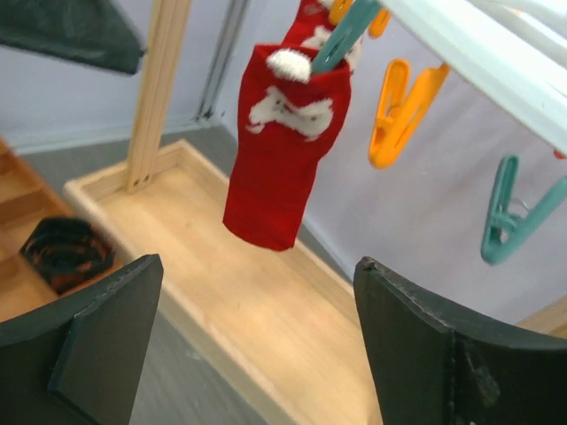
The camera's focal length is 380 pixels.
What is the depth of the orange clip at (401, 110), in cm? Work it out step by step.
Physical size ≈ 2.4 cm
Endpoints: (380, 99), (420, 120)
Apparent size = sqrt((420 - 380)^2 + (120 - 99)^2) = 45 px
Depth = focal length * physical size / apparent size = 380 * 2.4 / 45 = 20.3 cm
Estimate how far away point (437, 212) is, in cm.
58.7
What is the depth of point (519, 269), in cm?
52.1
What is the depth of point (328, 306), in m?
0.634
